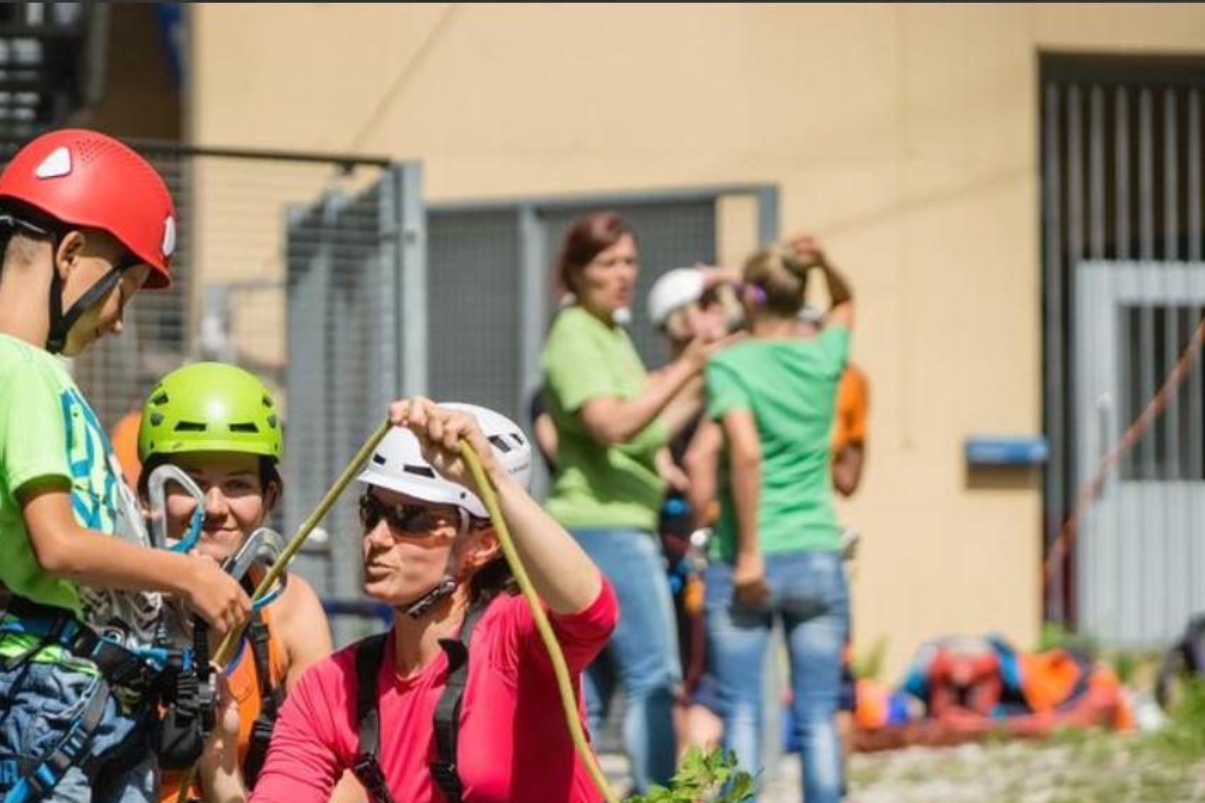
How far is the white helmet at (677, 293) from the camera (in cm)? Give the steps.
Edges: (648, 314), (706, 273)
True size: about 26.7 cm
Apparent size = sqrt((706 - 648)^2 + (314 - 273)^2) = 71 px
Focal length: about 5150 px
Depth = focal length * true size / apparent size = 5150 * 26.7 / 71 = 1936.7 cm
